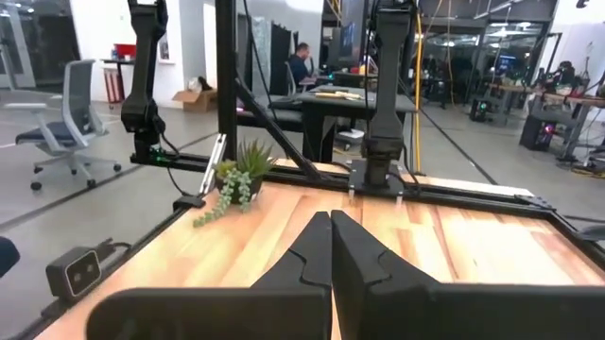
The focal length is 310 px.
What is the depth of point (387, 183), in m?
0.713
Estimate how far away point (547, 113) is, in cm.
447.0
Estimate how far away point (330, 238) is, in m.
0.081
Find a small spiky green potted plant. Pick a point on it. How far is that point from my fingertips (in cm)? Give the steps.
Where the fingertips would meet: pixel (329, 224), depth ≈ 10.9 cm
Small spiky green potted plant: pixel (240, 174), depth ≈ 59.6 cm
Ahead = object depth - fingertip depth = 59.6 - 10.9 = 48.7 cm
Right of the fingertips ≈ -12.6 cm
Down from the fingertips ≈ -1.4 cm
Distance = √(ahead² + right² + down²) = √(48.7² + (-12.6)² + (-1.4)²) = 50.3 cm
